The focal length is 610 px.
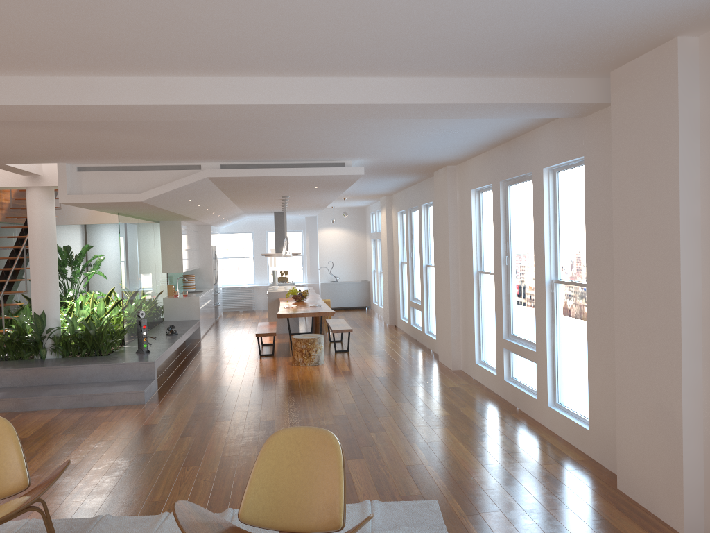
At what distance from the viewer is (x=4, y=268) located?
924 cm

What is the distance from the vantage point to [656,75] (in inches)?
141

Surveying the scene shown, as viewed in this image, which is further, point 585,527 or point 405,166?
point 405,166

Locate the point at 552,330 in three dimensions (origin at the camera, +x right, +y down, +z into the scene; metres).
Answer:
(1.77, 0.57, 5.50)

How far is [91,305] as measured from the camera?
8.99 metres

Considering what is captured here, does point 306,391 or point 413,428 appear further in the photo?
point 306,391

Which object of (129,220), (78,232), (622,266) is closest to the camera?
(622,266)

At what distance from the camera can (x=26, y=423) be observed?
6236 millimetres

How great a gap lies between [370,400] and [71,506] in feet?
10.9

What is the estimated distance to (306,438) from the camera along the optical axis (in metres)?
3.27

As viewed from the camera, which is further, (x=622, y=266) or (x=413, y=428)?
(x=413, y=428)

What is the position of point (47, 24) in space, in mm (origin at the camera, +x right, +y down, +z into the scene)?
(-1464, -1150, 2927)

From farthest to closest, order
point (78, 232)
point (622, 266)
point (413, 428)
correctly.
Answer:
point (78, 232) → point (413, 428) → point (622, 266)

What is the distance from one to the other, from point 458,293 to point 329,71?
4.83 meters

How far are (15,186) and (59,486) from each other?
470cm

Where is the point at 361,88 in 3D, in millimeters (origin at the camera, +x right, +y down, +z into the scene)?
(43, -1164, 4023)

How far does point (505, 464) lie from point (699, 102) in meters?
2.84

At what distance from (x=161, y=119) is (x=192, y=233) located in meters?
9.07

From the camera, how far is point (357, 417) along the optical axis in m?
6.09

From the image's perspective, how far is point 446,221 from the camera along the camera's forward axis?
8.22m

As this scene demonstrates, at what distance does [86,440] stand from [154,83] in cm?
346

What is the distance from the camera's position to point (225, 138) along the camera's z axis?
5577 mm

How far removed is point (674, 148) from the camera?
3.45 m
